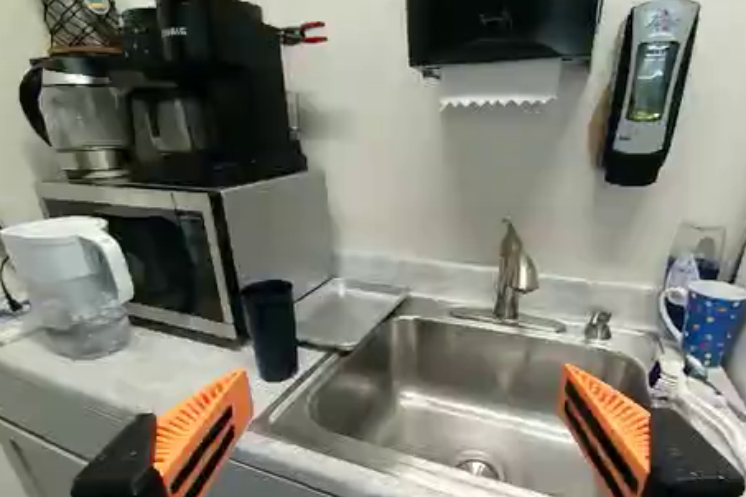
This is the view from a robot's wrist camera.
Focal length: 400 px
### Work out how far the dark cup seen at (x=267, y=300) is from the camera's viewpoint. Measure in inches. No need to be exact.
27in from the camera.

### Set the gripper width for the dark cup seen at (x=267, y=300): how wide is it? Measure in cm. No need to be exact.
Somewhere near 8cm.

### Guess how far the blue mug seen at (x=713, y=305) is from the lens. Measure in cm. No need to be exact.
I'd estimate 69cm.

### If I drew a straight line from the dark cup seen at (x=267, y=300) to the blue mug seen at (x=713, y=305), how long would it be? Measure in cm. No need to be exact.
Just about 78cm.

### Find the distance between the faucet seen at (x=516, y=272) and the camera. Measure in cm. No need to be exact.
Roughly 85cm.

